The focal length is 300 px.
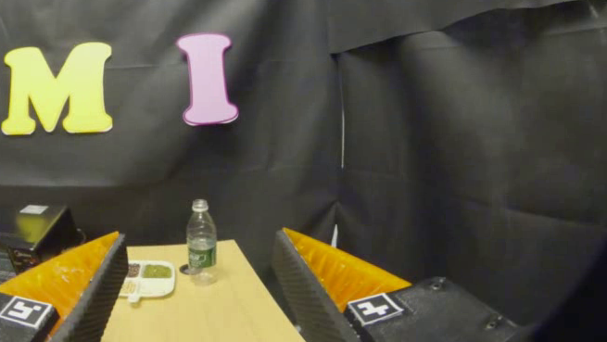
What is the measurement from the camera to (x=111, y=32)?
661mm

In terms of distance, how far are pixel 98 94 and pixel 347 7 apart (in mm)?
860

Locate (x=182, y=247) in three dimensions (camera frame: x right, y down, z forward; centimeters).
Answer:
(-32.7, 25.9, 78.8)

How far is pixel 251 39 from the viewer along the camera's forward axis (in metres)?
0.842

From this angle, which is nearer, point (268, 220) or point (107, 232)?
point (107, 232)

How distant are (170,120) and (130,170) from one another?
0.209m

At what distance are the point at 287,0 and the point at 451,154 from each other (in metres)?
0.775

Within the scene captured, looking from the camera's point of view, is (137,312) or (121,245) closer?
(121,245)

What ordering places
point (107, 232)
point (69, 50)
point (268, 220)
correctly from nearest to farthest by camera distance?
point (69, 50) → point (107, 232) → point (268, 220)

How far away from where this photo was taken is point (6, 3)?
432 millimetres

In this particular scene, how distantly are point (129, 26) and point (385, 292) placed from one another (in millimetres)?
957

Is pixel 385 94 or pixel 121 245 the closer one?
pixel 121 245

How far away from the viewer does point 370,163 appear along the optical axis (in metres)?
0.947

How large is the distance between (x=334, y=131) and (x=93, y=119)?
793 millimetres

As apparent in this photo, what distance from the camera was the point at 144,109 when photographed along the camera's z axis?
752 mm

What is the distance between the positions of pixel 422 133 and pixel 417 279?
1.475 feet

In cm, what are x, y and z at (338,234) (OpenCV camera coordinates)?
(14.4, 27.0, 110.9)

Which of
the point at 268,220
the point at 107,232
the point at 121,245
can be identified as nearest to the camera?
the point at 121,245

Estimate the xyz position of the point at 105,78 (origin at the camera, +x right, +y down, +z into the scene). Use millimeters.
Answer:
(-559, -296, 679)

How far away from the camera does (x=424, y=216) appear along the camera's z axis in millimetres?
770

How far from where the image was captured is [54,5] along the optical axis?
53.6 centimetres

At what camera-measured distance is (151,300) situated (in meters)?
0.515

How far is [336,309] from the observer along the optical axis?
0.092 meters
